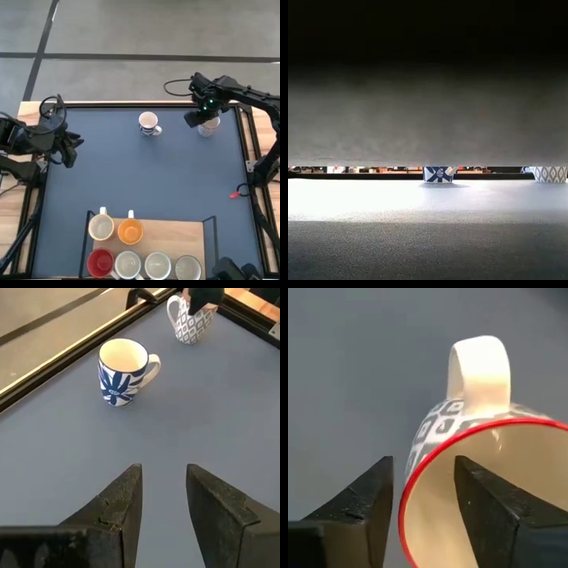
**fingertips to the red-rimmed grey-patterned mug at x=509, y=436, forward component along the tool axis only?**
Roughly 0.026 m

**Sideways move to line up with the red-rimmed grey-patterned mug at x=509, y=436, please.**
Right 0.043 m

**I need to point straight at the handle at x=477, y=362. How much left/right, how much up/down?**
Right 0.019 m, up 0.044 m

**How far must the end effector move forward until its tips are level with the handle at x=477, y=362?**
Roughly 0.012 m

